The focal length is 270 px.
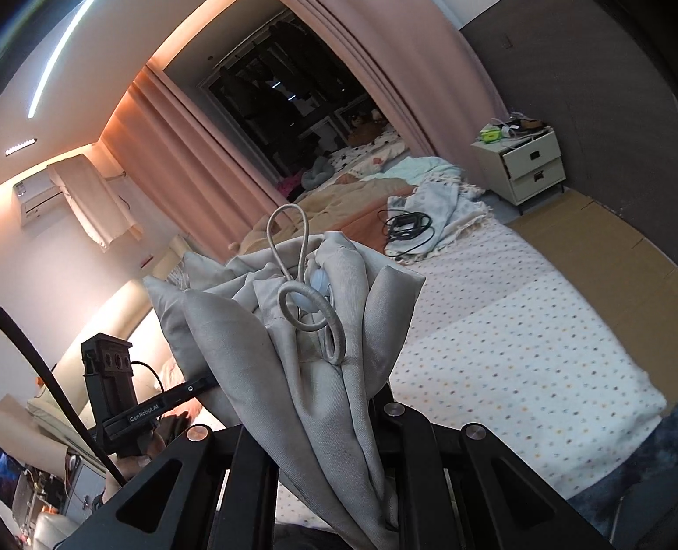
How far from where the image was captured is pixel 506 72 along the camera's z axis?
3.305 feet

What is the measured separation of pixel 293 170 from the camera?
2210 mm

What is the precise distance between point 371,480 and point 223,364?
0.180 ft

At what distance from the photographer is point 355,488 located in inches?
2.39

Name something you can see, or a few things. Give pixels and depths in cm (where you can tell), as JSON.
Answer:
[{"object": "bunched grey-beige garment", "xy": [293, 342], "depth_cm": 8.4}, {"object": "white nightstand", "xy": [530, 163]}]

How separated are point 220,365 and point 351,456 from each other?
0.045 meters

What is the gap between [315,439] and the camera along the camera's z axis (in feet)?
0.219

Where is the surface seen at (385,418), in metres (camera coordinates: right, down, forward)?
(0.015, 0.046, 0.079)

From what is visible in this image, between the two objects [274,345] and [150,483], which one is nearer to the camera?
[150,483]

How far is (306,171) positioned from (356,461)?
7.729 ft

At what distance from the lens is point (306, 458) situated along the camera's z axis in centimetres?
6.4

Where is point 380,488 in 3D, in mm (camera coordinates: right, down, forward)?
(13, 63, 63)

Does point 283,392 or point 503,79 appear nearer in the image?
point 283,392

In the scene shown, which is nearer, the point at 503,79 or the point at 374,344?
the point at 374,344

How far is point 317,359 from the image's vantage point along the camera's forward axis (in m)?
0.084

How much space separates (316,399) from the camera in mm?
74

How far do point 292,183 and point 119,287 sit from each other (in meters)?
1.486

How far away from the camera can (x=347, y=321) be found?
0.087 m
